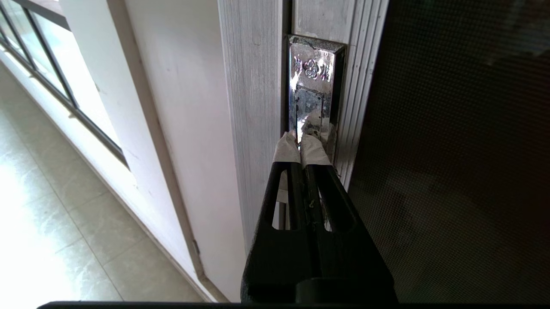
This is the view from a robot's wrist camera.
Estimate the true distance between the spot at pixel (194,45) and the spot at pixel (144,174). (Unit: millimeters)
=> Looks like 704 mm.
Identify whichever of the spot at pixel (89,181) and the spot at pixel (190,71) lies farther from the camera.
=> The spot at pixel (89,181) is further.
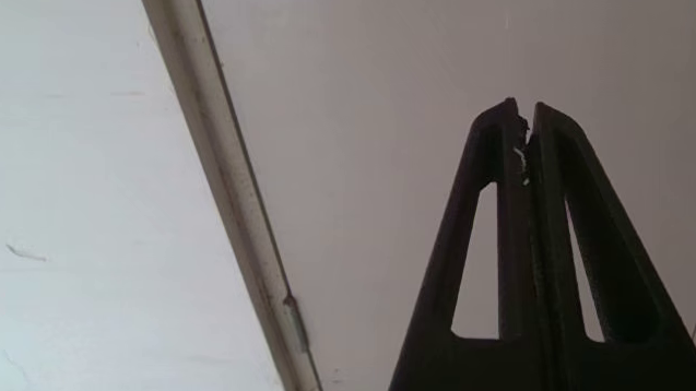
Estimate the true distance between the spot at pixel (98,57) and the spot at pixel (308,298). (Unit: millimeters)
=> Looks like 385 mm.
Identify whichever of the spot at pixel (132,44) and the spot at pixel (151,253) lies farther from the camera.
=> The spot at pixel (151,253) is further.
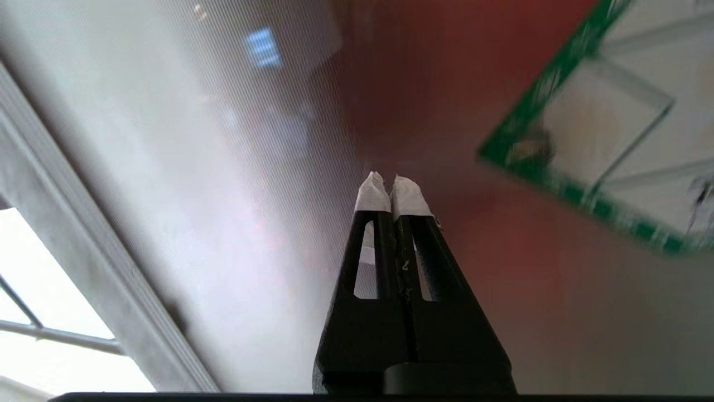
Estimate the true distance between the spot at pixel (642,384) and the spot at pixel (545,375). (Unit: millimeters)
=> Looks like 90 mm.
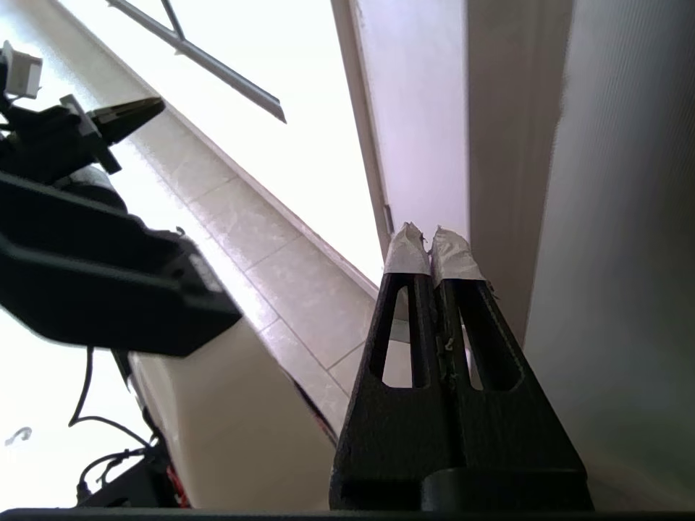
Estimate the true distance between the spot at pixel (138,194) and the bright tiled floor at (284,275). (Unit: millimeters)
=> Looks like 1055 mm.
